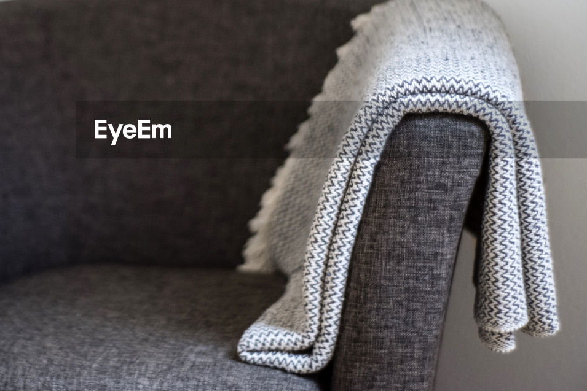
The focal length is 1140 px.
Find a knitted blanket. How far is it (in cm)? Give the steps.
Location: (351, 149)
Opposite edges: (300, 372), (486, 7)
Apparent size = sqrt((486 - 300)**2 + (372 - 7)**2) = 410 px
True size ~ 41.7 cm
Depth = focal length * true size / apparent size = 1140 * 41.7 / 410 = 115.9 cm
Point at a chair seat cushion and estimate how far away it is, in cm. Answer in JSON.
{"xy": [98, 334], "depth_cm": 126.1}
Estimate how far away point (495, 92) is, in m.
1.098
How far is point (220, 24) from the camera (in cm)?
147.9
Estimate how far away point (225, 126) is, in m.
1.472
